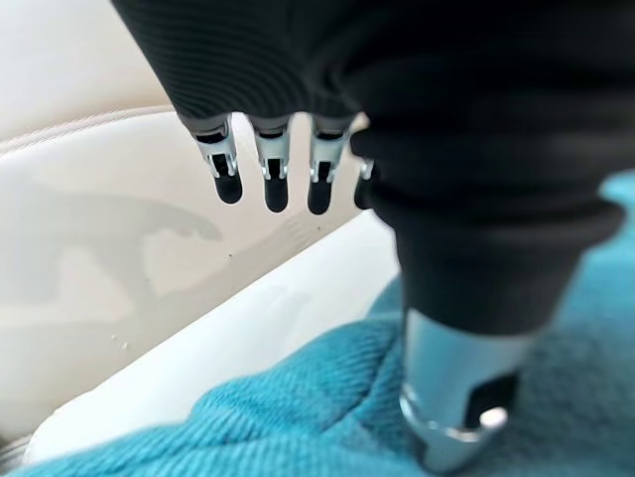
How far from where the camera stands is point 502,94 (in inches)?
1.68

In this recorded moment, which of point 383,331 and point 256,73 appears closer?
point 256,73

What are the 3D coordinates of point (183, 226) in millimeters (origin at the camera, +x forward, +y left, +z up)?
(355, 162, 35)

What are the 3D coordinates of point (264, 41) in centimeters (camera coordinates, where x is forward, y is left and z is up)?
(6.1, 1.2, 4.2)

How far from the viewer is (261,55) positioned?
6.5 centimetres

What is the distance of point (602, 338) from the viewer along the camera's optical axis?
0.073 meters

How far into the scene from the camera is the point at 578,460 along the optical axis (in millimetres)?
74

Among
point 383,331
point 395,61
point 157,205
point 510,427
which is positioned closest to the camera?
point 395,61

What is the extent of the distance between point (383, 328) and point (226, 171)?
11.9 cm

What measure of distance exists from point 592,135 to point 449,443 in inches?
2.64

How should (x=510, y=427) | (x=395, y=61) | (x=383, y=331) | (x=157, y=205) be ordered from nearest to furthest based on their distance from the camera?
(x=395, y=61)
(x=510, y=427)
(x=383, y=331)
(x=157, y=205)

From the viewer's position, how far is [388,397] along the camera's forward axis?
88 millimetres

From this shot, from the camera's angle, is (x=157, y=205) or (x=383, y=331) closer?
(x=383, y=331)

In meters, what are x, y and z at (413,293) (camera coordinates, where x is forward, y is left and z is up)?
(0.064, -0.018, -0.008)

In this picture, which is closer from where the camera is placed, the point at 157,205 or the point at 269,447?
the point at 269,447

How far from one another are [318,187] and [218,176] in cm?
5.9

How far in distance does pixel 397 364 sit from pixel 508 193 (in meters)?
0.063

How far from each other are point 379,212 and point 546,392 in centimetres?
5.3

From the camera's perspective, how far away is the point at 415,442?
0.086 m

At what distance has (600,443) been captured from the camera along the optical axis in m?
0.069

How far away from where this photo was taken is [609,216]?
0.159 ft

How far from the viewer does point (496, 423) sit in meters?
0.063

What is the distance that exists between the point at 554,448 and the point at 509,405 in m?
0.010
